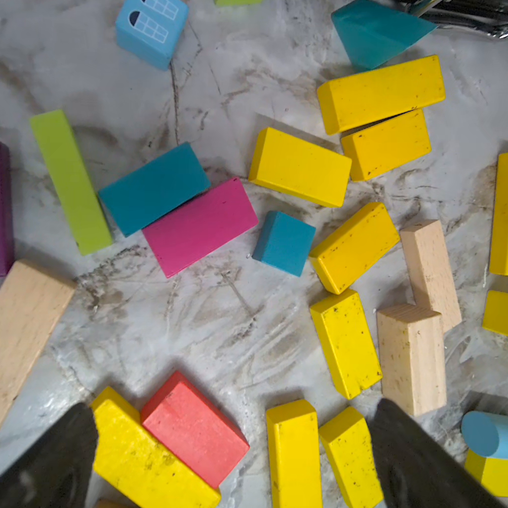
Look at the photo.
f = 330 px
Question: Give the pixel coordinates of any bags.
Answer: not in the image

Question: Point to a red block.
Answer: (x=194, y=426)

